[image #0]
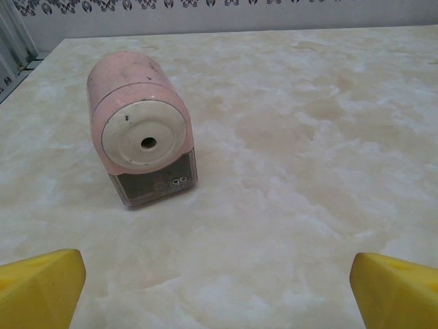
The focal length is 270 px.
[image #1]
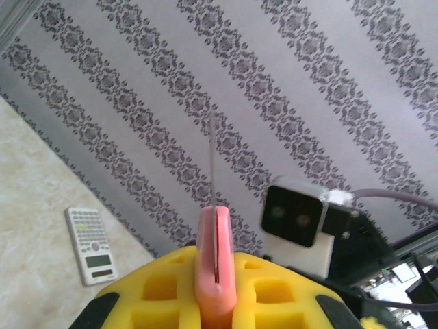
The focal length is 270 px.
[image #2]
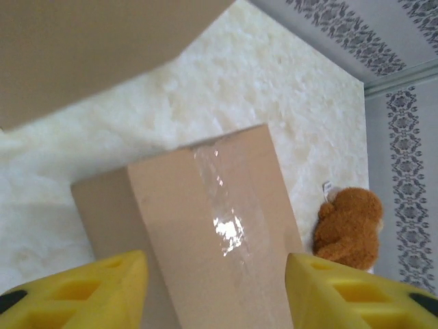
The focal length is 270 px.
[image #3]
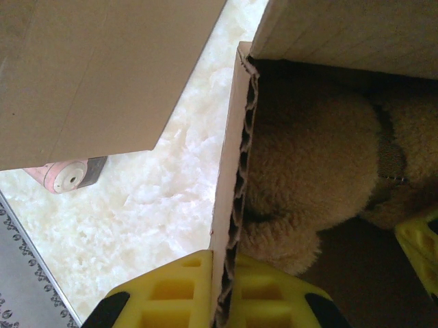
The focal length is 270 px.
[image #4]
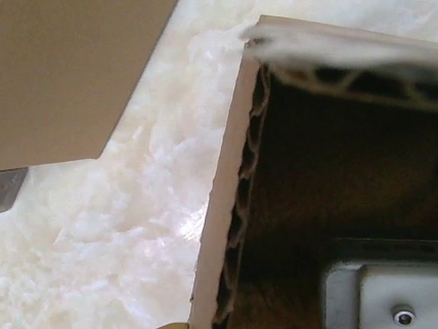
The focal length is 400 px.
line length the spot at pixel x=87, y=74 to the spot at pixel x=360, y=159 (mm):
187
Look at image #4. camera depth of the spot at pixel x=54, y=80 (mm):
240
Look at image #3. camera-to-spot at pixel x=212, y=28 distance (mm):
322
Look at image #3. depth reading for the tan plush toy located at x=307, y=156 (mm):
159
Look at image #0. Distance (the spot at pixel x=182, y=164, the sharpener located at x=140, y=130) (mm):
45
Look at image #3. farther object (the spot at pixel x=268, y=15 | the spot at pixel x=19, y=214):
spot at pixel x=19, y=214
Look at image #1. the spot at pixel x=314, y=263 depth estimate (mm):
201
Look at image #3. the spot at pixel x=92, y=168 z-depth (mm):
380
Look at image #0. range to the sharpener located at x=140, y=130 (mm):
143
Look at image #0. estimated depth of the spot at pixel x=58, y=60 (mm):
369
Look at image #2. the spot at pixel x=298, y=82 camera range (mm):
564
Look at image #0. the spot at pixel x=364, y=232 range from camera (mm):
174
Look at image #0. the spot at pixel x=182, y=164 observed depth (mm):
181
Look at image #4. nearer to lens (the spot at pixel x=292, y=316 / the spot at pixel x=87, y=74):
spot at pixel x=292, y=316
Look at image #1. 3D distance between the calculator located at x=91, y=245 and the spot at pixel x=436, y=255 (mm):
820
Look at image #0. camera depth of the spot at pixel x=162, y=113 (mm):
144
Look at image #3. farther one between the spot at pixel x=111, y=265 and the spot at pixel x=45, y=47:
spot at pixel x=111, y=265
